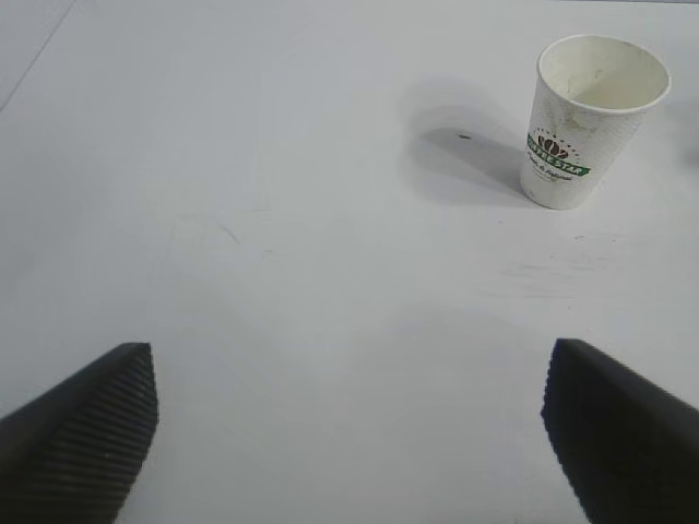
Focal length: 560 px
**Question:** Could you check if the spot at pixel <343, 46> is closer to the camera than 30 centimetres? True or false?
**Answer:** False.

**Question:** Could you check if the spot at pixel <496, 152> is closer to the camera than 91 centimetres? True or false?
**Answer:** True.

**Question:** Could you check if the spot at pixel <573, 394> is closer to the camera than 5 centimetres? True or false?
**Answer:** False.

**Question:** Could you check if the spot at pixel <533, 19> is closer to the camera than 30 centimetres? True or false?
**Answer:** False.

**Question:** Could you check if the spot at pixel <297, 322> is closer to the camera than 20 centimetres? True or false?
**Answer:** False.

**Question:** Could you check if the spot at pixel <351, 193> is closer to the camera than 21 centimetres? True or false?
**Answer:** False.

